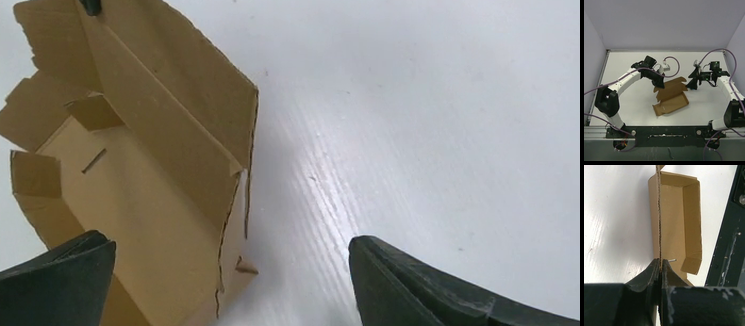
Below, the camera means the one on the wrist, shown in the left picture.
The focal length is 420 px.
the box at (144, 195) lateral offset from jaws (m)	left 0.077
end effector approach offset of the box at (144, 195) (m)	0.145
